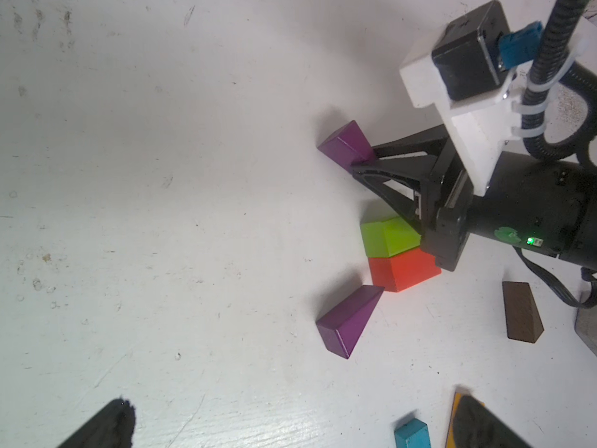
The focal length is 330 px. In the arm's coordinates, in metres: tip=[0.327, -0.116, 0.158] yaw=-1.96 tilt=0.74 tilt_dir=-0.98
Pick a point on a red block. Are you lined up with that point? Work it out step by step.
Red block: pixel (400, 272)
Where the gripper would land, going straight down: (197, 333)
Offset right in the image ≈ 0.165 m
Offset up in the image ≈ 0.038 m
Image right, in the arm's axes = (cos(yaw), sin(yaw)) = (cos(-1.96), sin(-1.96)) = (-0.379, -0.925)
Image up, in the arm's axes = (-sin(yaw), cos(yaw)) = (0.925, -0.379)
Move = offset right × image right + offset up × image up = 0.165 × (-0.379, -0.925) + 0.038 × (0.925, -0.379) = (-0.027, -0.167) m
Target = tip + move = (0.327, -0.116) + (-0.027, -0.167) = (0.300, -0.283) m
Length of the move = √((-0.027)² + (-0.167)²) = 0.169 m
Lined up (within 0.02 m)? 0.169 ≥ 0.02, so no
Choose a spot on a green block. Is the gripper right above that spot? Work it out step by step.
Green block: pixel (390, 238)
Where the gripper would land, going straight down: (197, 333)
Offset right in the image ≈ 0.154 m
Offset up in the image ≈ 0.067 m
Image right, in the arm's axes = (cos(yaw), sin(yaw)) = (cos(-1.96), sin(-1.96)) = (-0.379, -0.925)
Image up, in the arm's axes = (-sin(yaw), cos(yaw)) = (0.925, -0.379)
Move = offset right × image right + offset up × image up = 0.154 × (-0.379, -0.925) + 0.067 × (0.925, -0.379) = (0.004, -0.168) m
Target = tip + move = (0.327, -0.116) + (0.004, -0.168) = (0.331, -0.284) m
Length of the move = √(0.004² + (-0.168)²) = 0.168 m
Lined up (within 0.02 m)? 0.168 ≥ 0.02, so no
